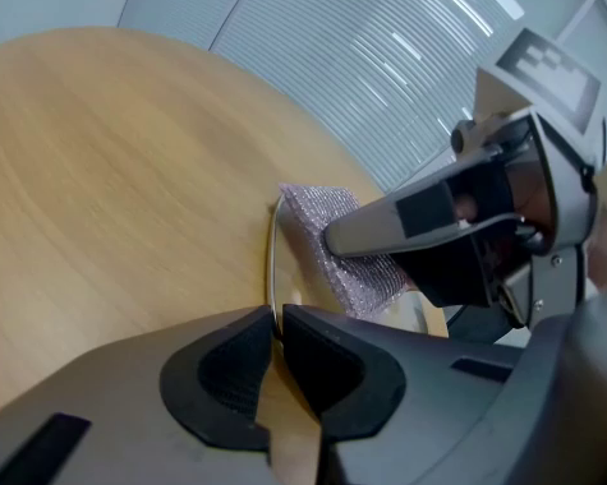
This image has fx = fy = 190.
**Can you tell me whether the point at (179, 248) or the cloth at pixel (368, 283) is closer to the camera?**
The point at (179, 248)

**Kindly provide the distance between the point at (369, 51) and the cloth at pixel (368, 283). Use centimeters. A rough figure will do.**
78 cm

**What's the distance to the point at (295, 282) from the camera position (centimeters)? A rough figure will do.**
15 cm

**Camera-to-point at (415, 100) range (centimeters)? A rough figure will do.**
53 cm

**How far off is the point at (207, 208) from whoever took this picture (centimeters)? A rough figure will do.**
13 cm

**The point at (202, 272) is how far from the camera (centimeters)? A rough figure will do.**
10 cm

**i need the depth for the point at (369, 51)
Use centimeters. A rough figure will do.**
48 cm

